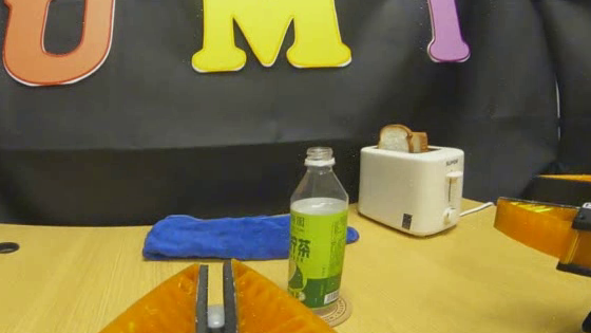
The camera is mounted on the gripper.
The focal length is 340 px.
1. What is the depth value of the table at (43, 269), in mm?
364 mm
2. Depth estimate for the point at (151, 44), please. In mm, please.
565 mm
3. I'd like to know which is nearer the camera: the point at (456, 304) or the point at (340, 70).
the point at (456, 304)
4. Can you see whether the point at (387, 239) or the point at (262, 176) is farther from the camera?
the point at (262, 176)
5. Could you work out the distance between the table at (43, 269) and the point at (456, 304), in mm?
540 mm
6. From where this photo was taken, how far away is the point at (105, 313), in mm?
300 mm
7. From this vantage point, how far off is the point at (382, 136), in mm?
625 mm
